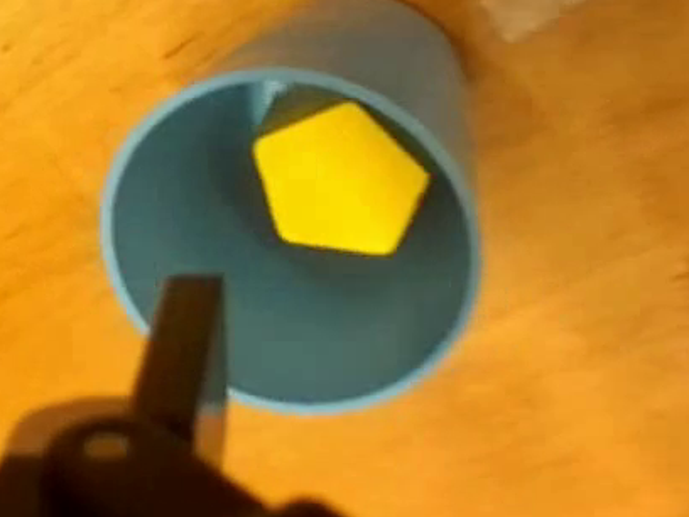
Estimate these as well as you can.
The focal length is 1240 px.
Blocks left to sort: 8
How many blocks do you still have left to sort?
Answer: 8 blocks
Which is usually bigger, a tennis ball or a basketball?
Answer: A basketball
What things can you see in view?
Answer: A cup, a pentagonal piece, a wooden surface and part of your gripper
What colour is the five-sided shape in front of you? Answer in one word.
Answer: Yellow
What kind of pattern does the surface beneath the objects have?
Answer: A wood-grain pattern
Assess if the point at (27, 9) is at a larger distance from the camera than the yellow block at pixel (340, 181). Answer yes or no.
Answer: Yes
